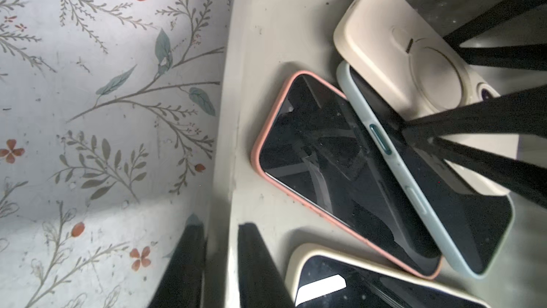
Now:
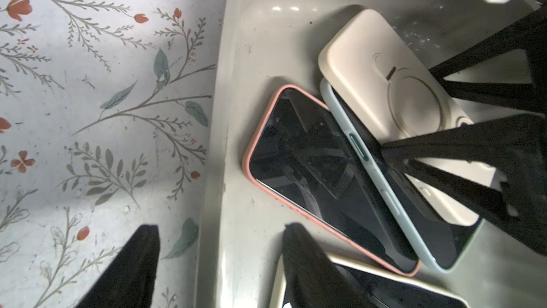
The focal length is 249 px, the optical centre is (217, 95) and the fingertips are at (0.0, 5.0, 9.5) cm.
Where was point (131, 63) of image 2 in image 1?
[130, 45]
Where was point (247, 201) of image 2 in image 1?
[256, 196]
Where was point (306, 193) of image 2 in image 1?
[320, 189]
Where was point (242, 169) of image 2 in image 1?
[251, 163]
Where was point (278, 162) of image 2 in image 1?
[290, 155]
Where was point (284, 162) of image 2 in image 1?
[297, 155]
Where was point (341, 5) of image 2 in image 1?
out of view
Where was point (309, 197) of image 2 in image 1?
[322, 194]
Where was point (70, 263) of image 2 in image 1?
[63, 262]
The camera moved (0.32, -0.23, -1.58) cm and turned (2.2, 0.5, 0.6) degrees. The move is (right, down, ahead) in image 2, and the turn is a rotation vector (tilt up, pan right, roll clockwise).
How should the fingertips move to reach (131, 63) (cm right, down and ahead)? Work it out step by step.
Match in image 1: (130, 45)
Lens distortion: small
Without the rotation = (130, 45) rotated by (-2.2, -0.5, -0.6) degrees = (128, 56)
Shift in y = 56 - 63 = -7 px, too small to triangulate
Estimated depth ≈ 17.8 cm
Right of the camera = (x - centre x) · depth / focal length = (131 - 217) · 17.8 / 249 = -6.1 cm
Down from the camera = (y - centre y) · depth / focal length = (63 - 95) · 17.8 / 249 = -2.3 cm
Offset = (right, down, depth) - fingertips = (-6.1, -2.3, 17.8) - (0.0, 5.0, 9.5) = (-6.1, -7.3, 8.3) cm
If I closed now, would that point be between the fingertips? no
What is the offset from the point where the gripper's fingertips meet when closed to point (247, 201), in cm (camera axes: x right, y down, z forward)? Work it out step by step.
Match in image 1: (256, 196)
Lens distortion: small
Without the rotation = (256, 196) rotated by (-2.2, -0.5, -0.6) degrees = (256, 207)
Shift in x = 256 - 247 = 9 px, too small to triangulate
Estimated depth ≈ 17.0 cm
Right of the camera ≈ 2.1 cm
Down from the camera ≈ 6.7 cm
Offset = (right, down, depth) - fingertips = (2.1, 6.7, 17.0) - (0.0, 5.0, 9.5) = (2.1, 1.7, 7.5) cm
If I closed now, would that point be between the fingertips? no
